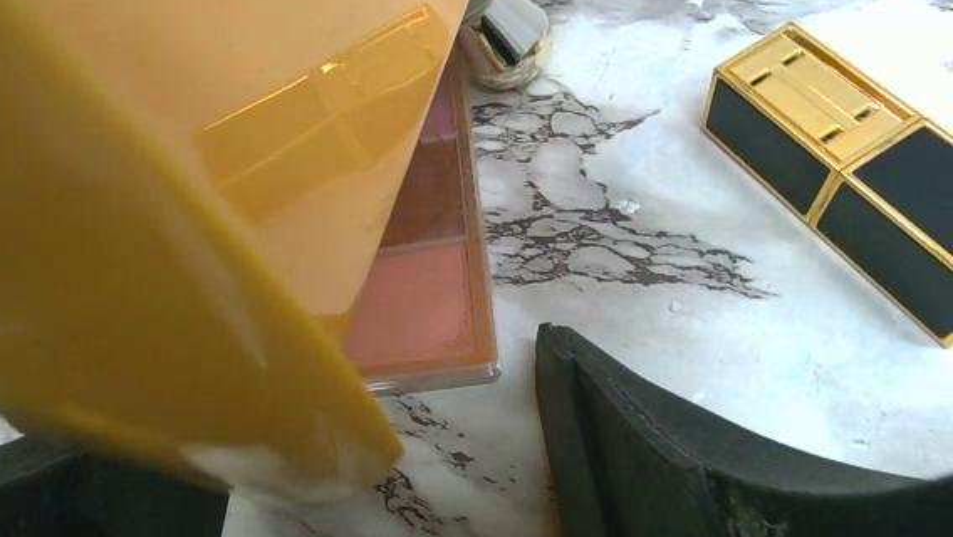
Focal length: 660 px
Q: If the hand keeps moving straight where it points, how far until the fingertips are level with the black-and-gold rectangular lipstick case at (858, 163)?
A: About 2.0 centimeters, forward only.
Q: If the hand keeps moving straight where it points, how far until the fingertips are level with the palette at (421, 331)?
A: About 0.7 centimeters, forward only.
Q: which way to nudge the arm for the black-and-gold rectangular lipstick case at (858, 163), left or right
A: Should be right.
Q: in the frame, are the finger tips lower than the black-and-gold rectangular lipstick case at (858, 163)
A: Yes.
